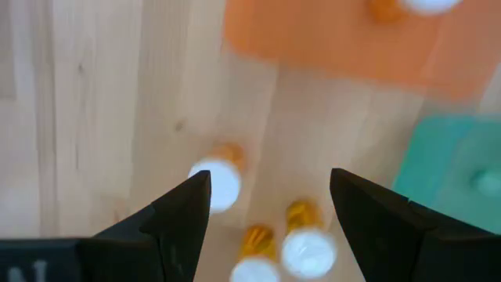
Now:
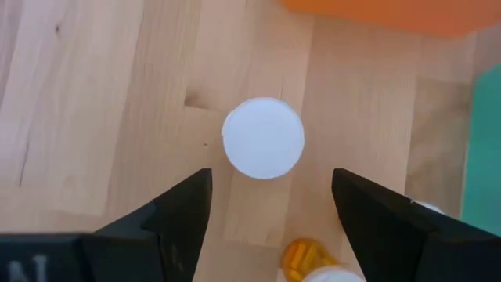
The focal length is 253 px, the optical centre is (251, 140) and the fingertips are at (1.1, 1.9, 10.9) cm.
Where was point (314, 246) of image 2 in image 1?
[264, 231]
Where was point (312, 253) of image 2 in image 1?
[263, 233]
